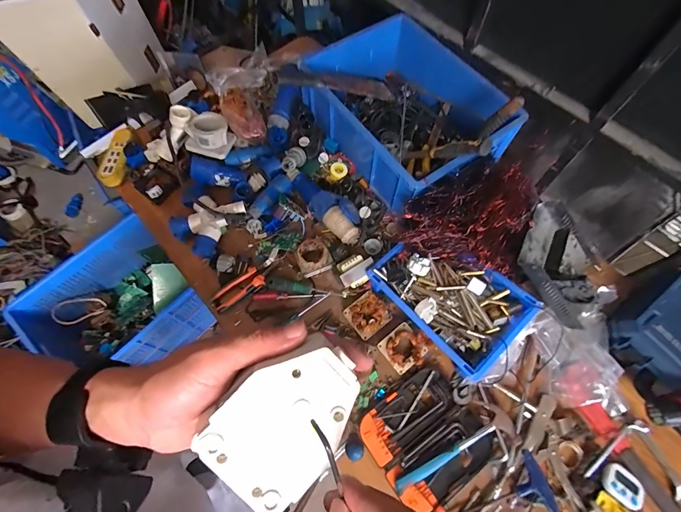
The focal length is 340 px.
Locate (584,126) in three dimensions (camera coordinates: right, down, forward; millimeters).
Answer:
(584, -310, 813)

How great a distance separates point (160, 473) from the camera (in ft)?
1.21

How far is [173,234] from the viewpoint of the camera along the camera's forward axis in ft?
2.78

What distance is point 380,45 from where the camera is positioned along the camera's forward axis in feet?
3.21

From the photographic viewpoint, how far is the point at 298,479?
190mm

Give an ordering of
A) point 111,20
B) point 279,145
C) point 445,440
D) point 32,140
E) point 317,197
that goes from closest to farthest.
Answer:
point 445,440, point 317,197, point 279,145, point 111,20, point 32,140

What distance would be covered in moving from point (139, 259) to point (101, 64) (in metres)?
0.74

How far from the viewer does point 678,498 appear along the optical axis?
0.66 m

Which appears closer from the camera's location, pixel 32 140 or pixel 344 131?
pixel 344 131

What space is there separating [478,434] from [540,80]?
84.1cm

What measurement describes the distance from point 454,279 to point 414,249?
10.9 centimetres

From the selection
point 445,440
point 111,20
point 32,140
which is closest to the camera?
point 445,440

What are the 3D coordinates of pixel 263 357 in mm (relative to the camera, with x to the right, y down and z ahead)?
(-45, 59, 200)

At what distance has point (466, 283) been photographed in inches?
28.90

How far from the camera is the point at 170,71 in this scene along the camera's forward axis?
145.2cm

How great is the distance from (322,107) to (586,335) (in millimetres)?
907

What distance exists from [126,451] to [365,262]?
1.952 feet

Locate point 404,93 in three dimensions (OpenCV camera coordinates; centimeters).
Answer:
(18.7, -47.0, 98.5)

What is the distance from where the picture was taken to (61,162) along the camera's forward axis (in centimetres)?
172.1

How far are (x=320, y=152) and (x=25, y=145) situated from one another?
1563 millimetres

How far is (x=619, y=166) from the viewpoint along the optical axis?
3.370 ft

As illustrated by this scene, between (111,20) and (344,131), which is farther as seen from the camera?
(111,20)

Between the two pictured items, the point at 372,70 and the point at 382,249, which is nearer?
the point at 382,249
